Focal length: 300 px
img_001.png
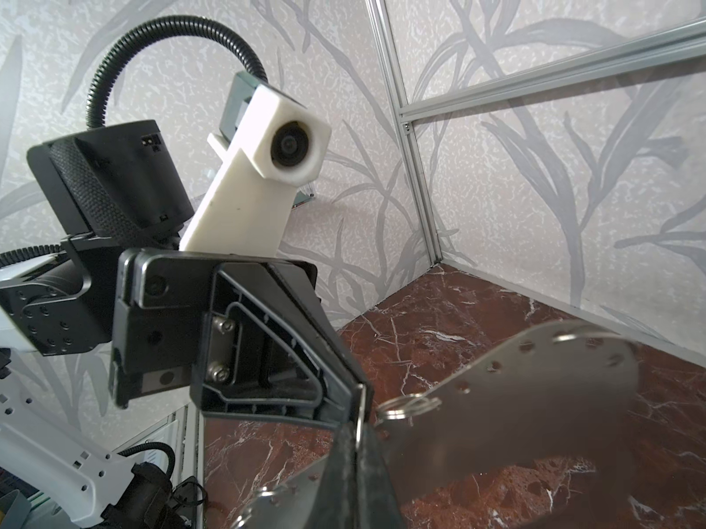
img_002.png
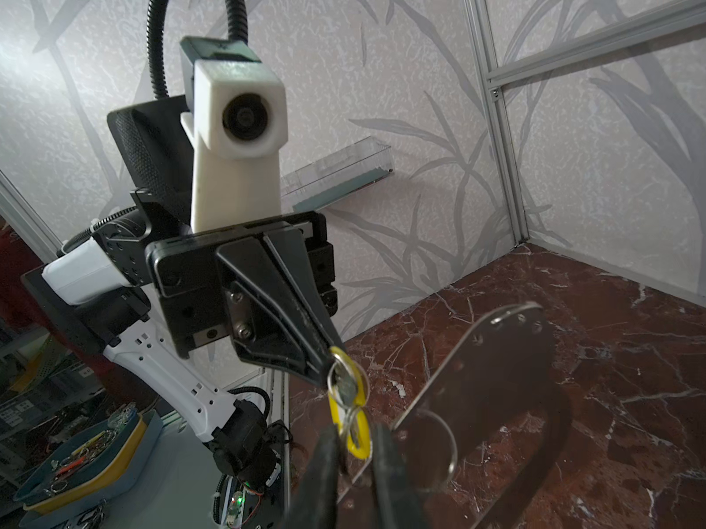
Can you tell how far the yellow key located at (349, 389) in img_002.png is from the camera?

11.2 cm

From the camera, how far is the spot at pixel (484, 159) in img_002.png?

78.1 cm

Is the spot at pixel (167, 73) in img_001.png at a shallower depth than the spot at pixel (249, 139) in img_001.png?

No

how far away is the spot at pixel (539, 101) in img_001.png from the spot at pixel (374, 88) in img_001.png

38.5 cm

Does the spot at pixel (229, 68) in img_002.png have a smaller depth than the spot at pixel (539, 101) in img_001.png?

Yes

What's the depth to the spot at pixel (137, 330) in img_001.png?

12.0 cm

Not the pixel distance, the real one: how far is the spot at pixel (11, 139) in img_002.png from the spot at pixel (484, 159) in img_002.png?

101.8 cm

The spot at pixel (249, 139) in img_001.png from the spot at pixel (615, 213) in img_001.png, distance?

56.1 cm

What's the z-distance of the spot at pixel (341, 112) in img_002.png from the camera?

67.8 cm

